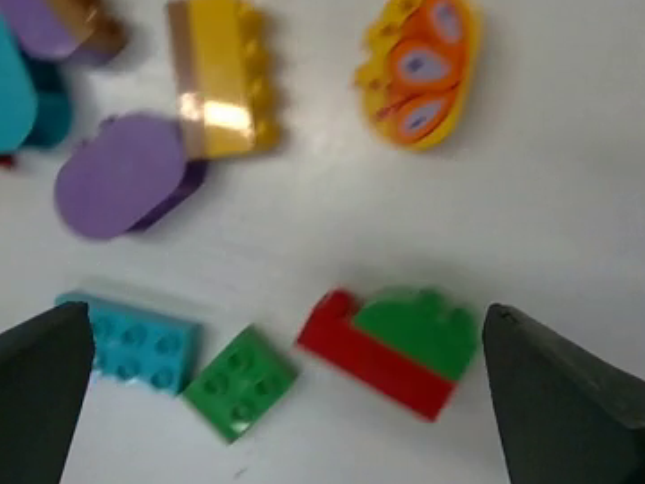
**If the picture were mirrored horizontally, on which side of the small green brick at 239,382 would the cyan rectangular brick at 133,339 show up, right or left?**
right

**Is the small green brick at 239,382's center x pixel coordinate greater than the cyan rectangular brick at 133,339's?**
yes

